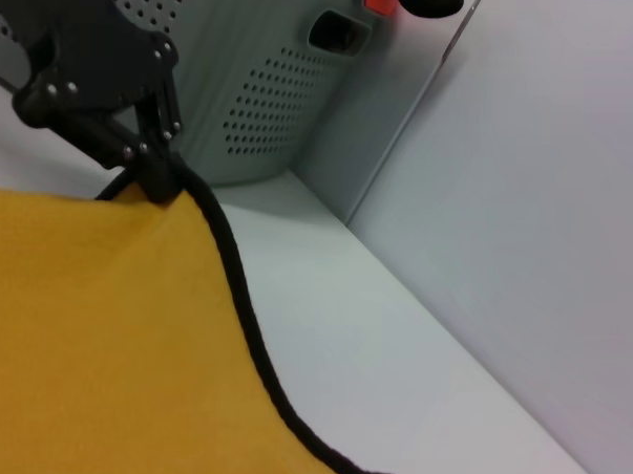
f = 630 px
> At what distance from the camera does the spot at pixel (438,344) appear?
About 47 cm.
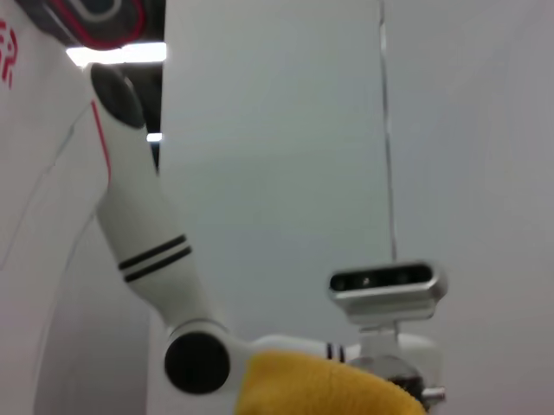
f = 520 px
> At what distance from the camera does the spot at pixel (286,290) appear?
About 81 cm.
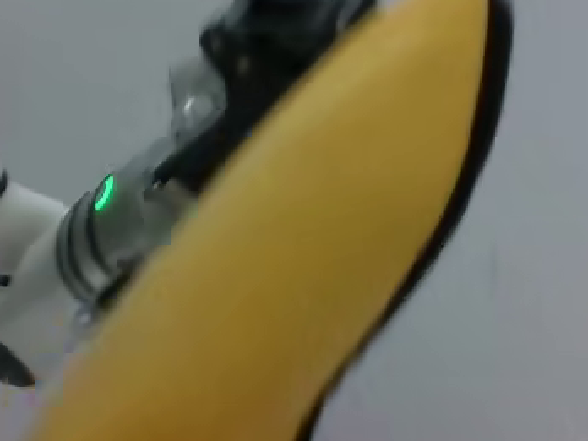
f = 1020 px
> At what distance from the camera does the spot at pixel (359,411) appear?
About 78 cm.
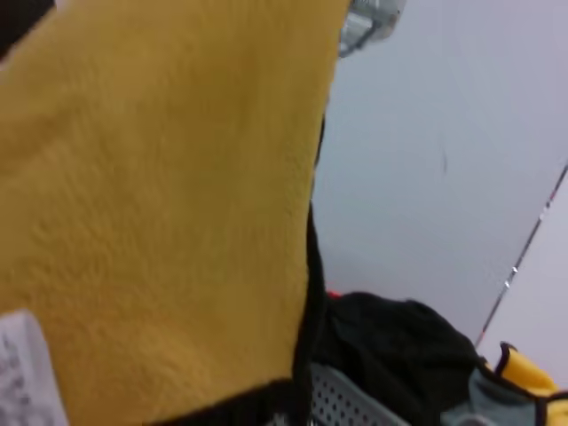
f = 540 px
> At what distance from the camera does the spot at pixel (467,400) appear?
About 50 cm.
